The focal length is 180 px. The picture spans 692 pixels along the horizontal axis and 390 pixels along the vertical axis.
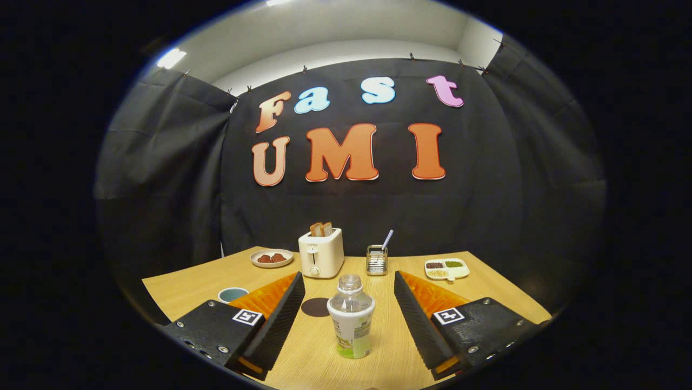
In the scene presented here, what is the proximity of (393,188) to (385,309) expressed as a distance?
534 millimetres

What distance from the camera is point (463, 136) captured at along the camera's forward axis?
2.146ft

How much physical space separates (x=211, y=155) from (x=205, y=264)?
0.88 meters

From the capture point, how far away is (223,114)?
0.98 meters

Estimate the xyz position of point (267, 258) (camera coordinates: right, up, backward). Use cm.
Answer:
(-33.8, -27.1, -64.3)

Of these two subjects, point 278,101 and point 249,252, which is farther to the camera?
point 278,101

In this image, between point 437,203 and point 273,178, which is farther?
point 273,178

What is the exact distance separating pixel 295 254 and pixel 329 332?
54.9cm

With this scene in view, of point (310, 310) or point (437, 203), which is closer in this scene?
point (310, 310)

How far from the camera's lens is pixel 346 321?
6.89 inches

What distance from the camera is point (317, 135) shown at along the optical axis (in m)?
0.80

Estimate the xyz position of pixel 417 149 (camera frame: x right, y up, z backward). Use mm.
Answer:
(293, 260, -698)

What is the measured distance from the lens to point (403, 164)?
710 millimetres

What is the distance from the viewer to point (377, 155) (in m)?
0.73

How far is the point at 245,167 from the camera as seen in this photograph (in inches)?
37.78

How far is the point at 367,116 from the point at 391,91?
0.24 meters

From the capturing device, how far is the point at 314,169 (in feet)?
2.62

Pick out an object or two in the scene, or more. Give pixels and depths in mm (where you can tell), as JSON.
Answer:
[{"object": "light wooden worktop", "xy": [487, 286], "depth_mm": 327}, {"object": "pale wall", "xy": [346, 57]}, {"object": "bright light fixture", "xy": [171, 58]}]
